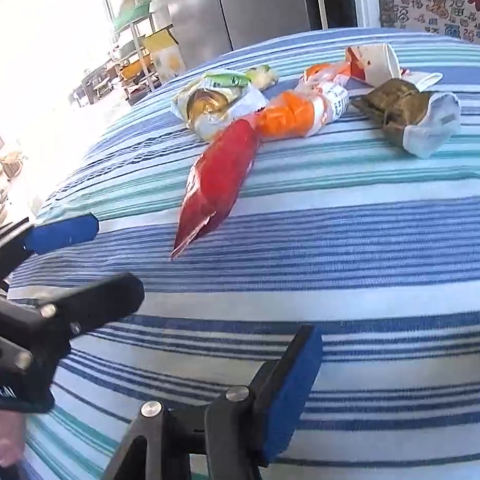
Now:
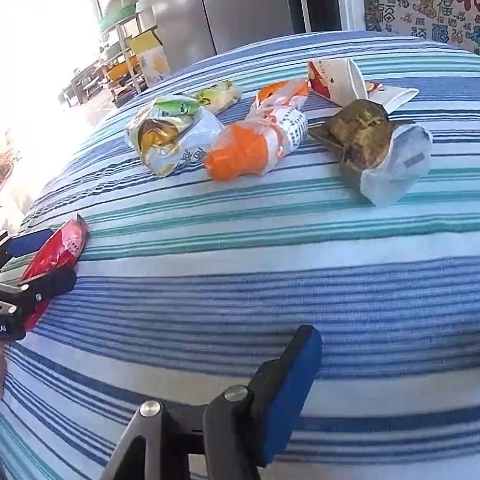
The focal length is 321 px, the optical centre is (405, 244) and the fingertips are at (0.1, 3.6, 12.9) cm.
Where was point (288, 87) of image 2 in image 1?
[332, 68]
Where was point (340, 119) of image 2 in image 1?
[380, 92]
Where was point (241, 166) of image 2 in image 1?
[291, 125]
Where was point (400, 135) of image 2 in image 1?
[436, 100]
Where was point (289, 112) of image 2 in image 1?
[333, 86]
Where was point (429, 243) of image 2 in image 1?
[460, 186]
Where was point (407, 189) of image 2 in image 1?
[439, 147]
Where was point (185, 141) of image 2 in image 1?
[233, 111]
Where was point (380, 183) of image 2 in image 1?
[420, 136]
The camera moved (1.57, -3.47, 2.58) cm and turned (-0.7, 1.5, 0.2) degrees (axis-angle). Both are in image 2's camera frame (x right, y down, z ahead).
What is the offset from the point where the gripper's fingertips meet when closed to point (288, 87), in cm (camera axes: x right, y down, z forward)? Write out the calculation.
In image 1: (332, 68)
Lens distortion: too large to triangulate
Estimated depth ≈ 19.4 cm
Right of the camera ≈ -8.2 cm
Down from the camera ≈ -11.0 cm
From the fingertips = (right, down, depth) − fingertips = (-8.2, -11.0, 19.4) − (0.1, 3.6, 12.9) = (-8.3, -14.6, 6.5) cm
Is that point where the fingertips would close? no
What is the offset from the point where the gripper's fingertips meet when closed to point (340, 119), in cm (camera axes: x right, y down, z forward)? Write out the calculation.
In image 1: (380, 92)
Lens distortion: too large to triangulate
Estimated depth ≈ 18.3 cm
Right of the camera ≈ -4.0 cm
Down from the camera ≈ -7.7 cm
From the fingertips = (right, down, depth) − fingertips = (-4.0, -7.7, 18.3) − (0.1, 3.6, 12.9) = (-4.1, -11.3, 5.4) cm
Is that point where the fingertips would close? no
